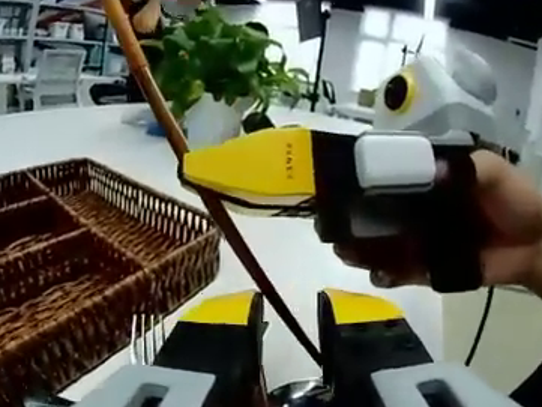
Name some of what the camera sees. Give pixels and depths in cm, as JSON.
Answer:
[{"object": "fork", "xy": [147, 337], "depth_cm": 20.8}, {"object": "green potted plant", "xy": [216, 66], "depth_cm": 60.9}]

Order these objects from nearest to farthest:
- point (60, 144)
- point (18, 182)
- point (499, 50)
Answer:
point (18, 182) < point (60, 144) < point (499, 50)

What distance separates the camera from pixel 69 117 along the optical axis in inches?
32.11

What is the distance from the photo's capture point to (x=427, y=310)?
277 millimetres

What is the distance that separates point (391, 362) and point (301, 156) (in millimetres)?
75

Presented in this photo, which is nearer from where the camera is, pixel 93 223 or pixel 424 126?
pixel 424 126

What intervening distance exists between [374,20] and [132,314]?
5.351m

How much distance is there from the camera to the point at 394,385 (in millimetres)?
62

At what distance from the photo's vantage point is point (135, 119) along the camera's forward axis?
2.892 ft

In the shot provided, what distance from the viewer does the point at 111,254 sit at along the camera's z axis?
231 millimetres

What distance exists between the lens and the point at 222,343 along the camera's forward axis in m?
0.082

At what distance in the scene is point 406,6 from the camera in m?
3.963

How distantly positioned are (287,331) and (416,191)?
0.168m

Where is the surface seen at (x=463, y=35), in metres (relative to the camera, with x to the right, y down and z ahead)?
(3.056, -2.541, 3.804)

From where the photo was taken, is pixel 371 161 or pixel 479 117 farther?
pixel 479 117

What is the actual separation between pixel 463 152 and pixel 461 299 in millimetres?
1765

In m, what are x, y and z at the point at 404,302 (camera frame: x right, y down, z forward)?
(0.131, 0.103, 0.288)

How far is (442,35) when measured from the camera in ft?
12.933
